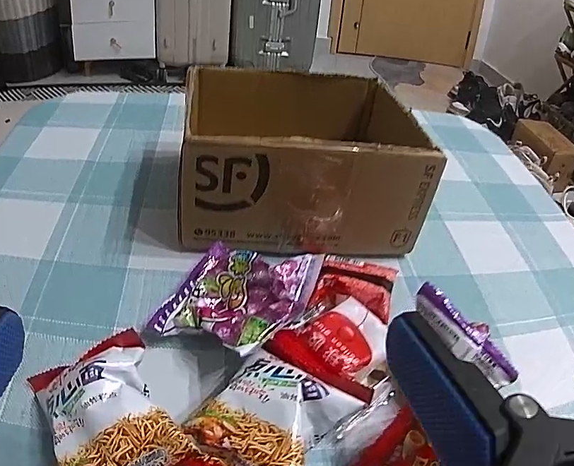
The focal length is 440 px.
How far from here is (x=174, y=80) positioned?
197.7cm

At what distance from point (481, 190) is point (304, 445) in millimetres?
446

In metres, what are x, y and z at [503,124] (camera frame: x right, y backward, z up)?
(1.116, -1.964, 0.511)

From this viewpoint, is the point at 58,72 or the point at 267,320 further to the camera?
the point at 58,72

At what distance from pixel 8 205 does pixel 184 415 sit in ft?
0.909

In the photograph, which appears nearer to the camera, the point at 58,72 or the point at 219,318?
the point at 219,318

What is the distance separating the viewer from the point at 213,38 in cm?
192.9

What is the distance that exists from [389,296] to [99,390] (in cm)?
21.8

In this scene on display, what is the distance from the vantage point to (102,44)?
1823mm

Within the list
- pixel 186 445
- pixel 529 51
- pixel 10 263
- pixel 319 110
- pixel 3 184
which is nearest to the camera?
pixel 186 445

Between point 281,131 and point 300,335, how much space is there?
0.303 meters

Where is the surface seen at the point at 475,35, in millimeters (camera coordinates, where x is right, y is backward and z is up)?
(1508, -2880, 1445)

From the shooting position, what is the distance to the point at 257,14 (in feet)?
6.227

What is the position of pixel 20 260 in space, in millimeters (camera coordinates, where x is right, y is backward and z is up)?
(-220, -316, -27)

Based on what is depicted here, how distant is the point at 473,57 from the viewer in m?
3.037

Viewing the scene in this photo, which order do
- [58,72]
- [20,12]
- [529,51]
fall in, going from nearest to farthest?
[20,12], [58,72], [529,51]

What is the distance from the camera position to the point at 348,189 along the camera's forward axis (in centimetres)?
34.2

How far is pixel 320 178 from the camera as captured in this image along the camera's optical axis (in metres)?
0.330

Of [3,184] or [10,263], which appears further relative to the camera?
[3,184]

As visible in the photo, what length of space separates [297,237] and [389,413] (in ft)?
0.536

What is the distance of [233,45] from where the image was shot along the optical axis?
1.998 m

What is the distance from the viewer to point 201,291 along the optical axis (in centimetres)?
29.6

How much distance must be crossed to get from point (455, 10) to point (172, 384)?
10.763 feet
